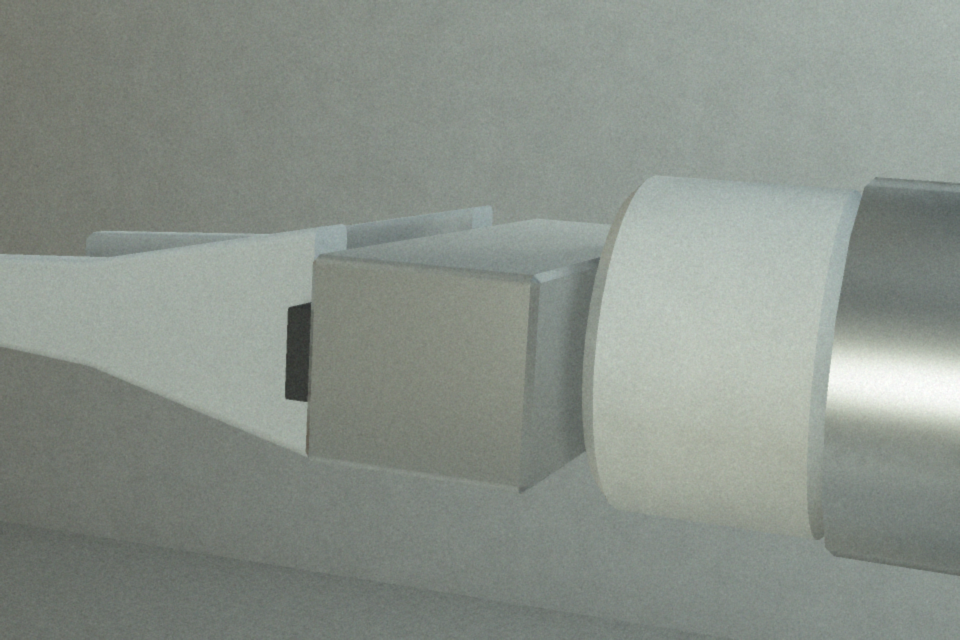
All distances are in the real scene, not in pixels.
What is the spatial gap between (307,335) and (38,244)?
2.80 metres

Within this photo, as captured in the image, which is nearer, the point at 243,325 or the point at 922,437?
the point at 922,437

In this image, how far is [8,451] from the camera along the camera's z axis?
304.7 centimetres

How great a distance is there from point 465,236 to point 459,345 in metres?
0.06

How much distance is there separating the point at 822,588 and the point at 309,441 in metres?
2.37

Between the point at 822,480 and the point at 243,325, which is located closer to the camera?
the point at 822,480

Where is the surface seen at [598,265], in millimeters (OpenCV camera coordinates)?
(22, -10, 270)

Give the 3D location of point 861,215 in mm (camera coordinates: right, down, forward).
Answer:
(66, -18, 258)

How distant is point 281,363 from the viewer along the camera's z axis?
274 millimetres

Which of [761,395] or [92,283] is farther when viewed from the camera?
[92,283]

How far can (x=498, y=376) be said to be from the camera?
0.799ft

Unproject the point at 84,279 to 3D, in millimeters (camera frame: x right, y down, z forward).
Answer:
(-78, -8, 292)

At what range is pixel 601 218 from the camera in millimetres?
2523

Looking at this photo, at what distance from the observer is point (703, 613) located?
2589 millimetres

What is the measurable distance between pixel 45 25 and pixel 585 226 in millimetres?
2687

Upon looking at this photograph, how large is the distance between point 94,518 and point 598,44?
1.41m

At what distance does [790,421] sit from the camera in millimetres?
252

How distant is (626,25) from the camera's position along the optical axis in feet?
8.03

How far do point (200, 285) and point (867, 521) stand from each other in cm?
12.9

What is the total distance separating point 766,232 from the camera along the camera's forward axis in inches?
10.30

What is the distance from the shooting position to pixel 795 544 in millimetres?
2510
